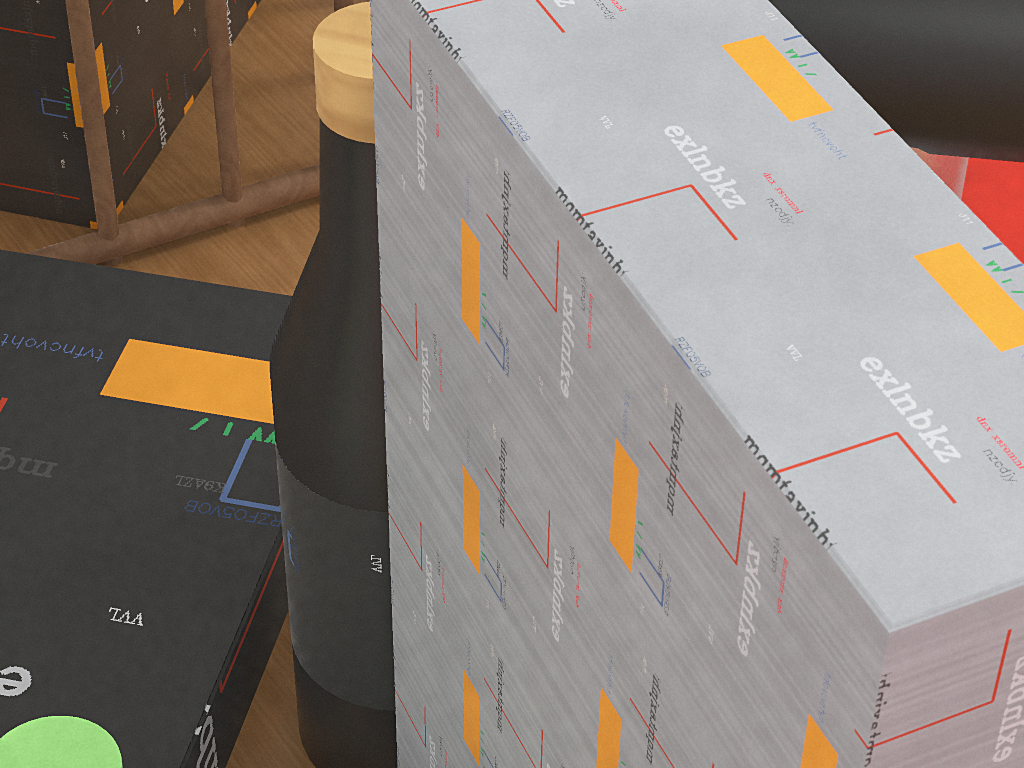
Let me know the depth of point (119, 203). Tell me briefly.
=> Roughly 81.6 centimetres from the viewpoint.
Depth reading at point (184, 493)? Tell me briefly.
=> Point (184, 493) sits about 66.7 centimetres away.
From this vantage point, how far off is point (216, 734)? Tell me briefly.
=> I'd estimate 62.1 centimetres.
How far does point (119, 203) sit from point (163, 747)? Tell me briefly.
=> About 27.4 centimetres.
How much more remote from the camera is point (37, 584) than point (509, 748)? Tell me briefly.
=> by 14.6 centimetres
